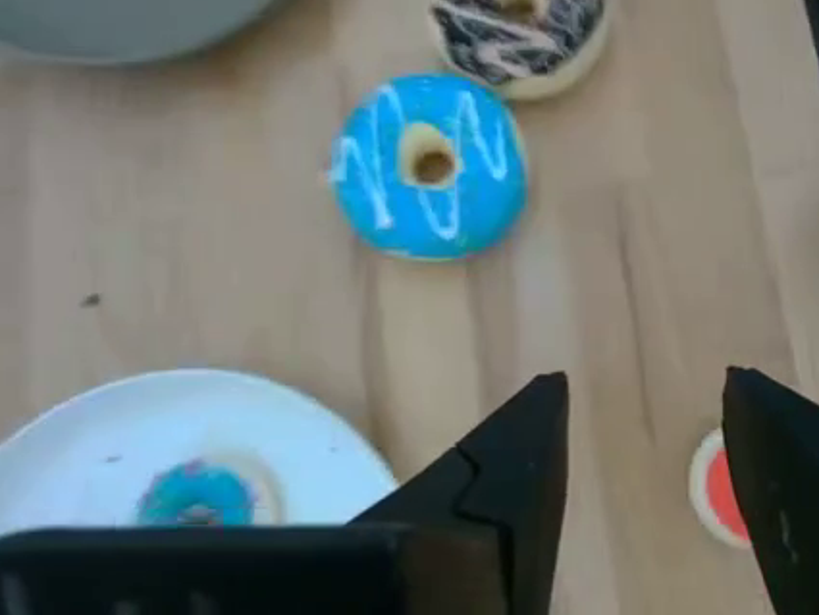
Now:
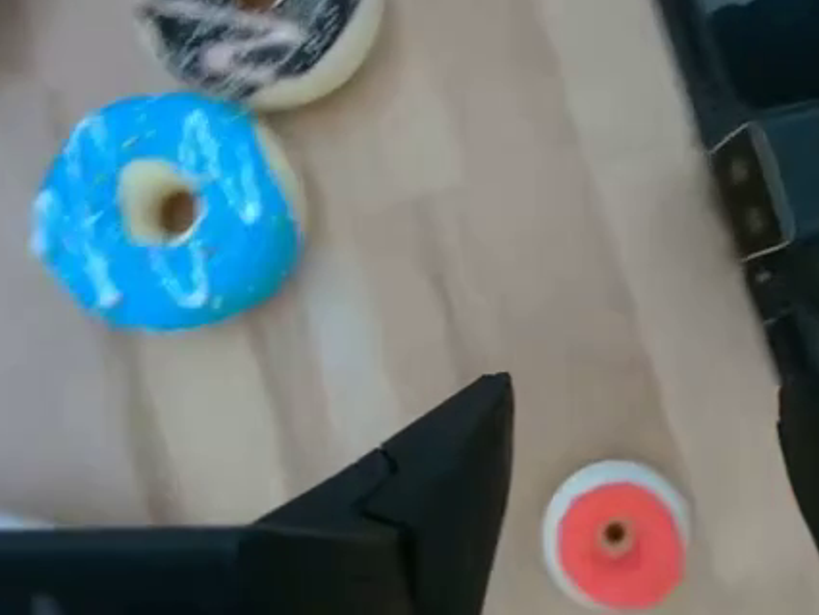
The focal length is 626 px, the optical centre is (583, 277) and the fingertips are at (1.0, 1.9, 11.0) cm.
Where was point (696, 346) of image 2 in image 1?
out of view
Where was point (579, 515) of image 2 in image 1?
[720, 464]
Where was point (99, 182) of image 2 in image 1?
[388, 133]
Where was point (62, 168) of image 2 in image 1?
[363, 119]
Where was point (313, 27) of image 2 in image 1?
[562, 40]
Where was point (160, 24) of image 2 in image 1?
[446, 23]
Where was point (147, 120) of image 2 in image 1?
[431, 91]
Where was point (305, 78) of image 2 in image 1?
[550, 77]
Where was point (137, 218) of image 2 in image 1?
[406, 167]
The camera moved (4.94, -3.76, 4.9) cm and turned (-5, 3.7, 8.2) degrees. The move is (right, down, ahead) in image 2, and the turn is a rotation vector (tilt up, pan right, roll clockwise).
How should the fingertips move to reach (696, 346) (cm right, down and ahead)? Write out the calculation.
In image 1: out of view, so can't triangulate
Estimated depth ~ 23.4 cm
Right of the camera = (x - centre x) * depth / focal length = (696 - 583) * 23.4 / 626 = 4.2 cm
Down from the camera = (y - centre y) * depth / focal length = (346 - 277) * 23.4 / 626 = 2.6 cm
From the fingertips = (right, down, depth) - fingertips = (4.2, 2.6, 23.4) - (1.0, 1.9, 11.0) = (3.2, 0.7, 12.4) cm
Would closing now pinch that exact spot? no
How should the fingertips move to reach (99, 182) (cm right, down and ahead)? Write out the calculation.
In image 1: (388, 133)
Lens distortion: small
Corrected for the turn = (388, 133) rotated by (5, -3.7, -8.2) degrees = (314, 104)
Disparity in x = 314 - 99 = 215 px
Pixels from centre = 314 - 583 = -269 px
Depth = (focal length * move right - pixels from centre * move ahead) / disparity = (626 * 4.94 - (-269) * 4.9) / 215 = (3092.44 - (-1318.1)) / 215 = 4410.54 / 215 = 20.5 cm
Right of the camera ~ -16.1 cm
Down from the camera ~ -3.2 cm
From the fingertips = (right, down, depth) - fingertips = (-16.1, -3.2, 20.5) - (1.0, 1.9, 11.0) = (-17.1, -5.1, 9.5) cm
Would closing now pinch that exact spot? no
